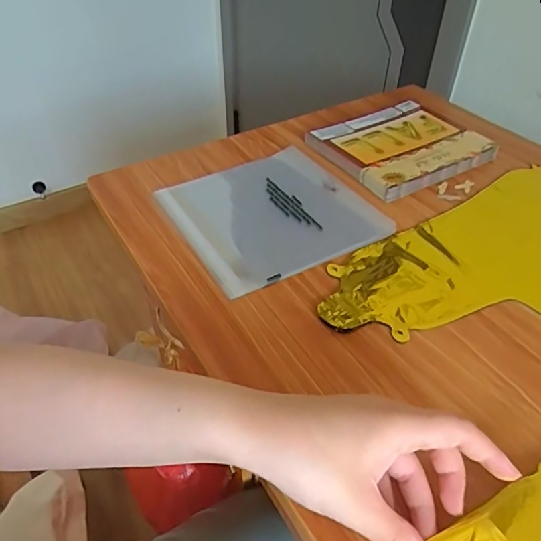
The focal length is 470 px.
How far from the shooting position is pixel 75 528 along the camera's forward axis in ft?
1.927

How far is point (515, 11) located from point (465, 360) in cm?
75.0

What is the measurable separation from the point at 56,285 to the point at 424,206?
140.1cm

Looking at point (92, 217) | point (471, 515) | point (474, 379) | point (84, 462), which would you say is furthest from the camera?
point (92, 217)

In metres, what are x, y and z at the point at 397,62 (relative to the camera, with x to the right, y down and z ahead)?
(0.276, -0.452, 1.023)

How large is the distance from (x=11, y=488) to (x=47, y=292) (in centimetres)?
108.3

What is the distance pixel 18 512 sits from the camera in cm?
57.4

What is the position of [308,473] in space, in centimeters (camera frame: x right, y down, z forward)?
(2.1, 10.9, 25.2)

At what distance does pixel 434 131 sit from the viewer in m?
0.628

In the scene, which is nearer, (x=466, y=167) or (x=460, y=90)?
(x=466, y=167)

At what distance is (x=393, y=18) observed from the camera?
98.2 cm

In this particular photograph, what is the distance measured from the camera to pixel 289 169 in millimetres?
574

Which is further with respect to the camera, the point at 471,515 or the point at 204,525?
the point at 204,525

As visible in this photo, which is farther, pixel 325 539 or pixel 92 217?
pixel 92 217

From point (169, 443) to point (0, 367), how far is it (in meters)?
0.134

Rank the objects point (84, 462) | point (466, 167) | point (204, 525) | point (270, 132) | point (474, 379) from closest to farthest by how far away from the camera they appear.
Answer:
point (84, 462) → point (474, 379) → point (204, 525) → point (466, 167) → point (270, 132)

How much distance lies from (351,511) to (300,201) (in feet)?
1.172

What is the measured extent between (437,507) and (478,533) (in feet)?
0.081

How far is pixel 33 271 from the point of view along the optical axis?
1.615m

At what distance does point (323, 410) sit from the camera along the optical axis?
0.273 metres

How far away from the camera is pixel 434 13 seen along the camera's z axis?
886mm

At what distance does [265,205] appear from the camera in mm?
540

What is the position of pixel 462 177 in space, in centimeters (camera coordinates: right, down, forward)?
(23.7, -11.4, 58.1)
